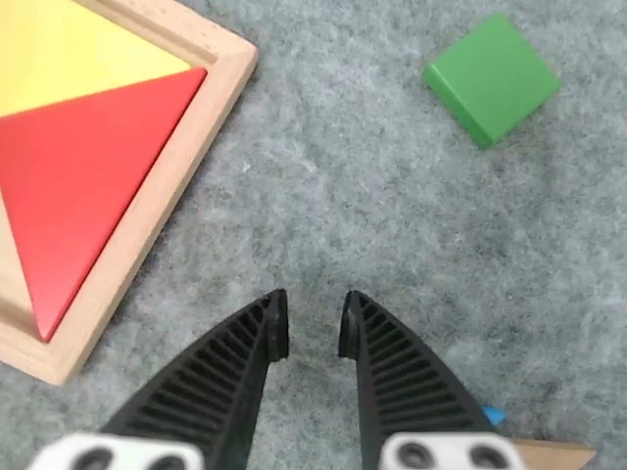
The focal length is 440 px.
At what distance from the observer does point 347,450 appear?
0.478 ft

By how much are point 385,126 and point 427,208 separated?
32 mm

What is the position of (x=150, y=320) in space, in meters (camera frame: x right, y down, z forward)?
(-0.055, 0.027, 0.142)

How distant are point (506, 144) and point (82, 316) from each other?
0.153 metres

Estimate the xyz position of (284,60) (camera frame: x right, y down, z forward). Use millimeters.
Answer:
(-13, -61, 155)

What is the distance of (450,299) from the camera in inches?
6.01

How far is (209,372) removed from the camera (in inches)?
3.71

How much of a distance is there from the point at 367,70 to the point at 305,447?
13.1 cm

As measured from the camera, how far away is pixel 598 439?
6.12 inches

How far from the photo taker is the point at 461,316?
0.500 ft

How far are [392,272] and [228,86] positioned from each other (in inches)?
3.23

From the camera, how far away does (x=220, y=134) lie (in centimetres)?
15.0

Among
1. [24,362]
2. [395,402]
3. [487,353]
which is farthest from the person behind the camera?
[487,353]

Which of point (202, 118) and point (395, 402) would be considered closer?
point (395, 402)

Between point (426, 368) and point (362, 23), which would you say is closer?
point (426, 368)

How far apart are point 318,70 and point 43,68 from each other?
0.287ft

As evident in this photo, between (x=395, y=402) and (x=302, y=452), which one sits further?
(x=302, y=452)

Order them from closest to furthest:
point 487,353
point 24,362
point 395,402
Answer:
1. point 395,402
2. point 24,362
3. point 487,353

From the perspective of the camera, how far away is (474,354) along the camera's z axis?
15.2 cm

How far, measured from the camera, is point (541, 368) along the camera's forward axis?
15.4cm

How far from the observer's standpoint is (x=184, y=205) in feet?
0.482

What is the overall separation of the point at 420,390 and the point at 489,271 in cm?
7.8

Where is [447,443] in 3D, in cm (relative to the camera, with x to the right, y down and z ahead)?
(2.1, 3.4, 7.4)
